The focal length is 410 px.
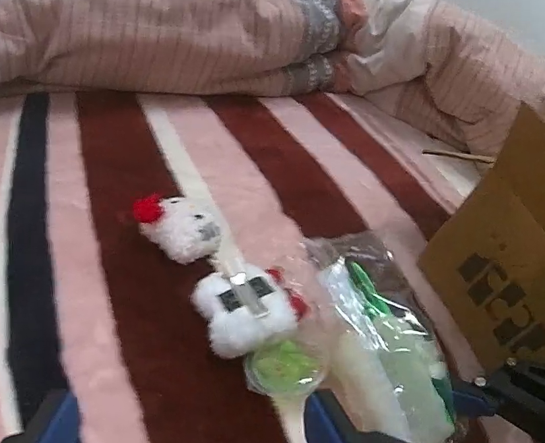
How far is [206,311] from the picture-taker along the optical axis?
0.233m

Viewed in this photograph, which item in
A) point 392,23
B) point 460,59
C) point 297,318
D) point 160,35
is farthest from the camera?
point 392,23

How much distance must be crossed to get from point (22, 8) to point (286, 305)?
40.2 centimetres

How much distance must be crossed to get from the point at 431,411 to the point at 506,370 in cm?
5.5

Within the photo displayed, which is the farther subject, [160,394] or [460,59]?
[460,59]

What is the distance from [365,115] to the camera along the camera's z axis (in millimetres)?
587

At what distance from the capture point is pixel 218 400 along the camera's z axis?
0.207 metres

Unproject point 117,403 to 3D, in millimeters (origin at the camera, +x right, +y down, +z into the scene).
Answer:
(-81, 96, 186)

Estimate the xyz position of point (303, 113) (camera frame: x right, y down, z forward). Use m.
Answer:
(0.044, -0.141, 0.518)

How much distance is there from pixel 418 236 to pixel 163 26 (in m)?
0.331

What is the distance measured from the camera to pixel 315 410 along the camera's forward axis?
107 millimetres

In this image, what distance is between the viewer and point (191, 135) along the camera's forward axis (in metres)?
0.406

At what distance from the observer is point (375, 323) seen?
0.759ft

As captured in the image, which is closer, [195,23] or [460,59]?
[195,23]

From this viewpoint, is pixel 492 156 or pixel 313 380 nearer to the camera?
pixel 313 380

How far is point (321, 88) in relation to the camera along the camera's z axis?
595 millimetres

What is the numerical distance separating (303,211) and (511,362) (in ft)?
0.682

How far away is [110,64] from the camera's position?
1.287 feet

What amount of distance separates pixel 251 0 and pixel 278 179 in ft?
0.733

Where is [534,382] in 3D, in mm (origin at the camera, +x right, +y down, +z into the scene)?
(159, 82, 187)

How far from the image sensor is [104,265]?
0.824 feet

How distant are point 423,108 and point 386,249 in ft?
1.156

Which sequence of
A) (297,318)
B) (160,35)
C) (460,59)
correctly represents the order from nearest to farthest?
(297,318), (160,35), (460,59)
